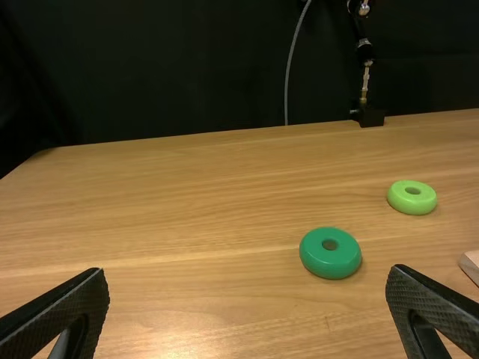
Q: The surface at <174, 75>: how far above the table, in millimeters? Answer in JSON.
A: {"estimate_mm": 105}
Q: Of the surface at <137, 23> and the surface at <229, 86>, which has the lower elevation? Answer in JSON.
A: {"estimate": "surface at <229, 86>"}
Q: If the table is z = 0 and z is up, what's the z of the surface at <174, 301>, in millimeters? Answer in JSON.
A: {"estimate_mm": 0}
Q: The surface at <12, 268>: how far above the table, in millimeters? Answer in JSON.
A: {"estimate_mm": 0}
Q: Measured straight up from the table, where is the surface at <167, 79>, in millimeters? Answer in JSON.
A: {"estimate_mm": 99}
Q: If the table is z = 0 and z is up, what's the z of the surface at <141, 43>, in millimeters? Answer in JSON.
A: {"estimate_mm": 176}
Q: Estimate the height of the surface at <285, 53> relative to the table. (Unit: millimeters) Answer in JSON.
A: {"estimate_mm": 130}
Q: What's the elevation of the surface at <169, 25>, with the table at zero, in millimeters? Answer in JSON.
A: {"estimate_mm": 205}
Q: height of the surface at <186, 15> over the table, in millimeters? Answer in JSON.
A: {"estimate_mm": 218}
